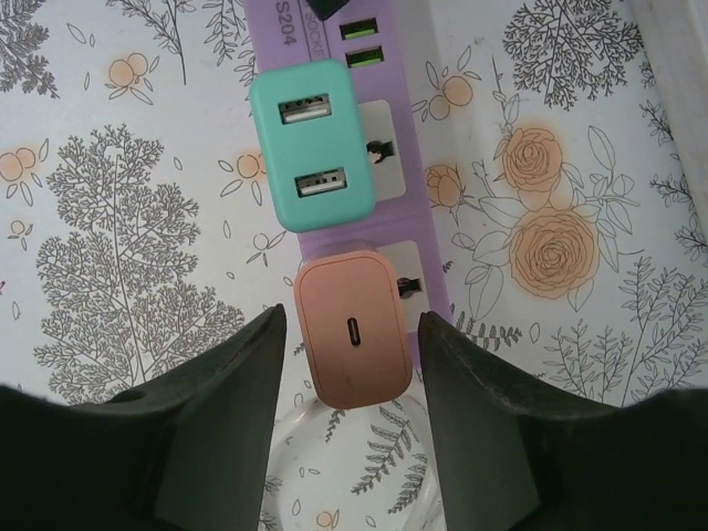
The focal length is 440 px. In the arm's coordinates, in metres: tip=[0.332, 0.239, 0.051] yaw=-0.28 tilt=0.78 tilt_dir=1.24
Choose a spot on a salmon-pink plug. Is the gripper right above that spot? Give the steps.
Salmon-pink plug: pixel (351, 332)
Where the gripper would land: (351, 319)
Error right in the picture: about -0.001 m
Error up in the picture: about 0.004 m
Picture right, in the arm's axes = (cos(yaw), sin(yaw)) = (cos(-0.28), sin(-0.28)) = (0.961, -0.276)
Picture up, in the arm's axes = (-sin(yaw), cos(yaw)) = (0.276, 0.961)
Move = error right * picture right + error up * picture up = -0.001 * (0.961, -0.276) + 0.004 * (0.276, 0.961) = (0.000, 0.004) m
Target = tip + move = (0.332, 0.239) + (0.000, 0.004) = (0.332, 0.243) m
Length of the move = sqrt(0.000^2 + 0.004^2) = 0.004 m
Lined up (within 0.02 m)? 0.004 < 0.02, so yes
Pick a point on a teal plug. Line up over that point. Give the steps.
Teal plug: pixel (315, 144)
Where the gripper would land: (351, 319)
Error right in the picture: about -0.010 m
Error up in the picture: about 0.051 m
Picture right, in the arm's axes = (cos(yaw), sin(yaw)) = (cos(-0.28), sin(-0.28)) = (0.961, -0.276)
Picture up, in the arm's axes = (-sin(yaw), cos(yaw)) = (0.276, 0.961)
Move = error right * picture right + error up * picture up = -0.010 * (0.961, -0.276) + 0.051 * (0.276, 0.961) = (0.004, 0.052) m
Target = tip + move = (0.332, 0.239) + (0.004, 0.052) = (0.336, 0.291) m
Length of the move = sqrt(0.004^2 + 0.052^2) = 0.052 m
Lined up before the move (within 0.02 m)? 0.052 >= 0.02, so no
